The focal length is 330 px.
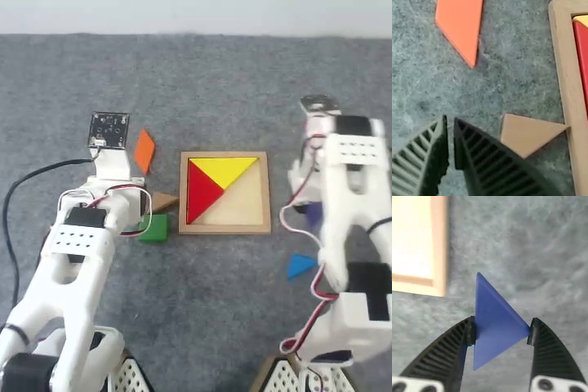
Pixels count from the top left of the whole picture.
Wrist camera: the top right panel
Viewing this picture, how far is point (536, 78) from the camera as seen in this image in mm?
183

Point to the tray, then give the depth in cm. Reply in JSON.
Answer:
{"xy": [563, 93], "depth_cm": 18.0}

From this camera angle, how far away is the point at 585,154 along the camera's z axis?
17.5cm

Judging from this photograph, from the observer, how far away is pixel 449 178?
170 millimetres

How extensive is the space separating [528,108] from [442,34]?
0.208 feet

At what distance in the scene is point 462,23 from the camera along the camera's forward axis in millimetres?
181

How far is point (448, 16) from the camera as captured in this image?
0.592 ft

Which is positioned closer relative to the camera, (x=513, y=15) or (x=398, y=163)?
(x=398, y=163)

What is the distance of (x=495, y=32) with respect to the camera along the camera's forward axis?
0.184m

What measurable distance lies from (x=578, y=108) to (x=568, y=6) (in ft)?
0.188

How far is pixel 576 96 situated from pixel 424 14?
0.095 meters

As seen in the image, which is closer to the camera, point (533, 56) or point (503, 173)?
point (503, 173)

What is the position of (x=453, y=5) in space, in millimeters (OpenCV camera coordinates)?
(-20, -52, 182)

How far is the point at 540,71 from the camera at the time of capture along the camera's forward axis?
18.4 centimetres

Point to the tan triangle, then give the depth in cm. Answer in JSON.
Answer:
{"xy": [528, 132], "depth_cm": 17.0}

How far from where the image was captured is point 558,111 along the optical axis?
0.183m

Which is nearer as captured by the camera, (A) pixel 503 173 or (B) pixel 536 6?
(A) pixel 503 173

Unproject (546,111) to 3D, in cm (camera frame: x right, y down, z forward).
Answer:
(3.1, 0.7, 18.2)

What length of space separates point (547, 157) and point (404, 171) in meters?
0.096
